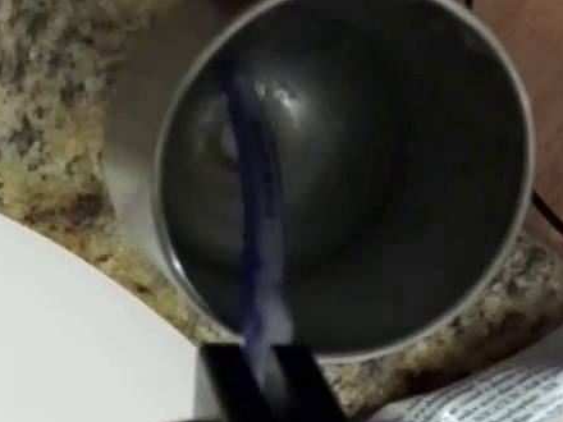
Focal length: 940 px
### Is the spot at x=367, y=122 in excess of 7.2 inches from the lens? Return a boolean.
true

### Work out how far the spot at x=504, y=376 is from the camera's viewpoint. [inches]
12.2

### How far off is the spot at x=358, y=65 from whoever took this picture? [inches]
10.1

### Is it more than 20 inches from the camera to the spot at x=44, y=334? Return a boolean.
false

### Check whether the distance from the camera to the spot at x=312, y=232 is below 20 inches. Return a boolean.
true

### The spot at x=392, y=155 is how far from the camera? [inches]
10.3

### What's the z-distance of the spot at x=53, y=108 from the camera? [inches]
11.6

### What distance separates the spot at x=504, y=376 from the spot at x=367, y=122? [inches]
3.9

